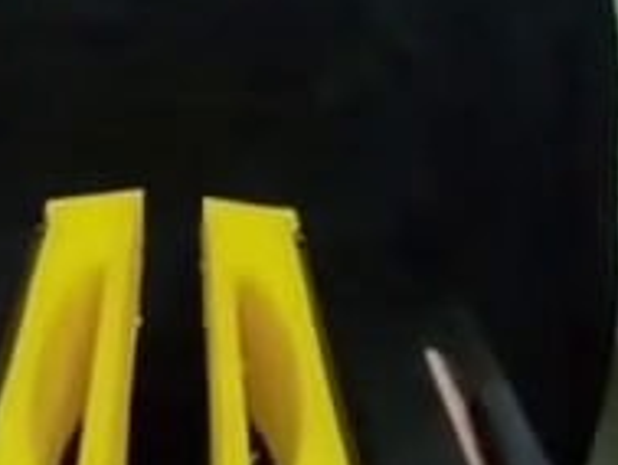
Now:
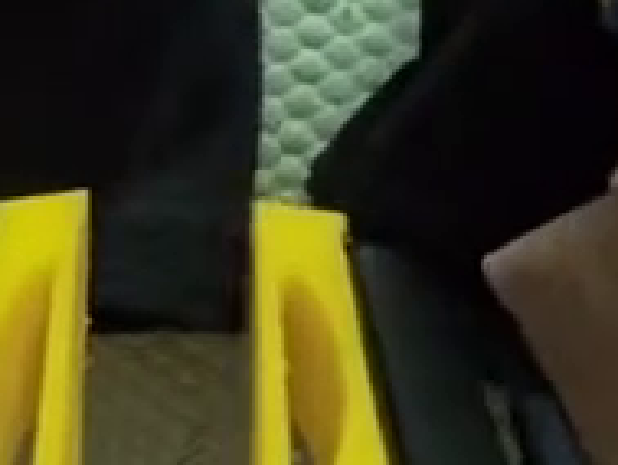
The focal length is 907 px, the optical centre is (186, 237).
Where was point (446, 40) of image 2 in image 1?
out of view
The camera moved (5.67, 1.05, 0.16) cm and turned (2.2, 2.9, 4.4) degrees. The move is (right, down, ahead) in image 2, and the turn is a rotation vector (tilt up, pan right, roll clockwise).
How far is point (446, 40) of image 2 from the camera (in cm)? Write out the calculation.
In image 1: out of view, so can't triangulate
Depth by eye ≈ 14.4 cm
